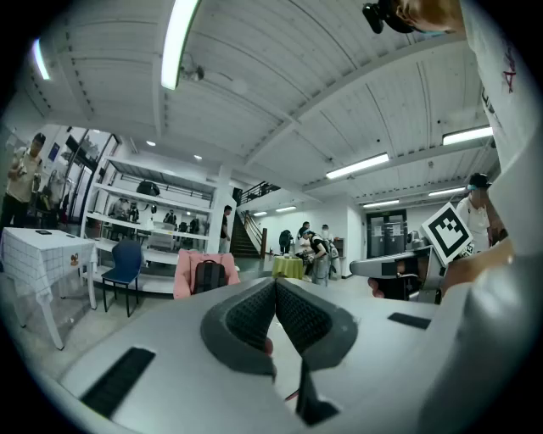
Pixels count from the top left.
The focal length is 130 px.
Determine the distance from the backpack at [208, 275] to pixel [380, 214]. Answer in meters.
6.98 m
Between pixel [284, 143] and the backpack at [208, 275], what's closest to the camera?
The backpack at [208, 275]
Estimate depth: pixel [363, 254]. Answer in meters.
4.92 m
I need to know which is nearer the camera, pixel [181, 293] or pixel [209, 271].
Pixel [181, 293]
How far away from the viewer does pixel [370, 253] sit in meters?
5.09 m
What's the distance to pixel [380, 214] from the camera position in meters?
5.05 m
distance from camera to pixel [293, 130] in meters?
1.96 m
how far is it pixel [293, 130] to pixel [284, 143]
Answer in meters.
0.37 m
